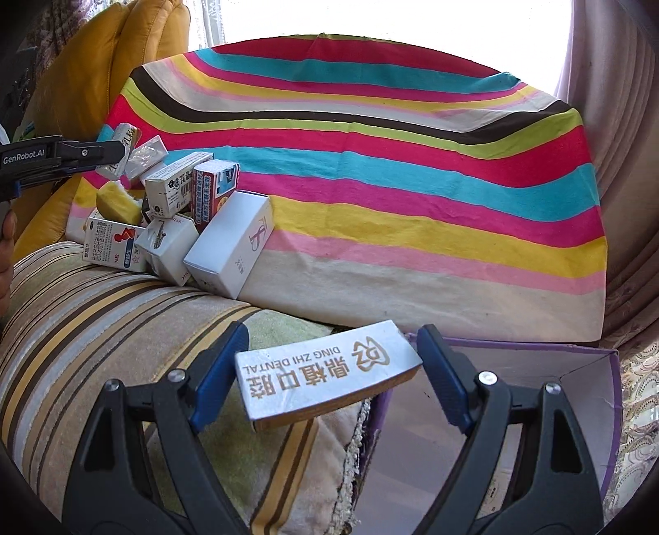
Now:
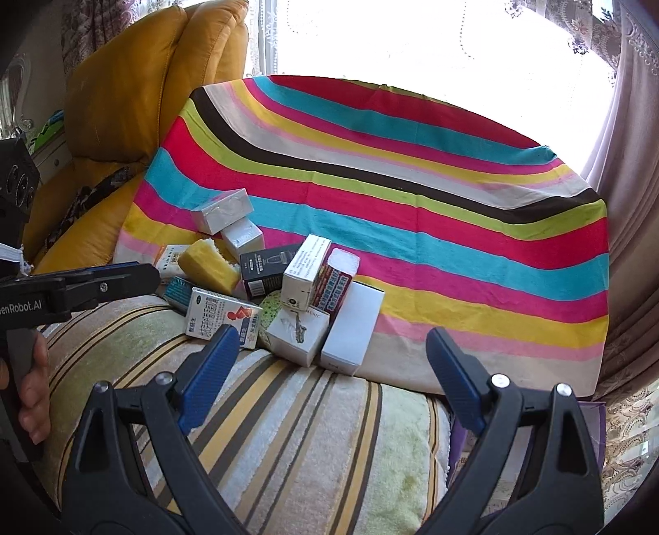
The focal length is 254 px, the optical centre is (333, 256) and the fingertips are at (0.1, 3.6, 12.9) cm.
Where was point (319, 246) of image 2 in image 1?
[195, 158]
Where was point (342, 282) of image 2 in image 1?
[207, 183]
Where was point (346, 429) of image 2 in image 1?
[169, 343]
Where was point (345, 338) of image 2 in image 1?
[211, 245]
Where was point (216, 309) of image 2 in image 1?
[105, 232]
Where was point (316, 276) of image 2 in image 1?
[180, 180]
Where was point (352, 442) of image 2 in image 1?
[170, 358]
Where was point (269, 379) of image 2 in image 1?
[125, 292]
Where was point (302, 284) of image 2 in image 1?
[158, 185]
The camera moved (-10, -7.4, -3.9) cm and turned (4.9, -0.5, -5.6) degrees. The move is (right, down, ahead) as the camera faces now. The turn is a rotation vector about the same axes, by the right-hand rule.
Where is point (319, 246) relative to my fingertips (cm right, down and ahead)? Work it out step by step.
Same point in image 1: (195, 158)
Lens distortion: too large to triangulate
Estimated depth ≈ 23.7 cm
Right of the camera = (x − centre x) × depth / focal length = (319 − 333) × 23.7 / 254 = -1.3 cm
Down from the camera = (y − centre y) × depth / focal length = (246 − 256) × 23.7 / 254 = -0.9 cm
Offset = (right, down, depth) − fingertips = (-1.3, -0.9, 23.7) − (0.1, 3.6, 12.9) = (-1.4, -4.5, 10.8) cm
Between the fingers? no
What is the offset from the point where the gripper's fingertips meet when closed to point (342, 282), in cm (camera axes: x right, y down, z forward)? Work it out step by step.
Same point in image 1: (207, 183)
Lens distortion: too large to triangulate
Estimated depth ≈ 22.0 cm
Right of the camera = (x − centre x) × depth / focal length = (342 − 333) × 22.0 / 254 = 0.8 cm
Down from the camera = (y − centre y) × depth / focal length = (282 − 256) × 22.0 / 254 = 2.3 cm
Offset = (right, down, depth) − fingertips = (0.8, 2.3, 22.0) − (0.1, 3.6, 12.9) = (0.7, -1.3, 9.1) cm
Between the fingers? no
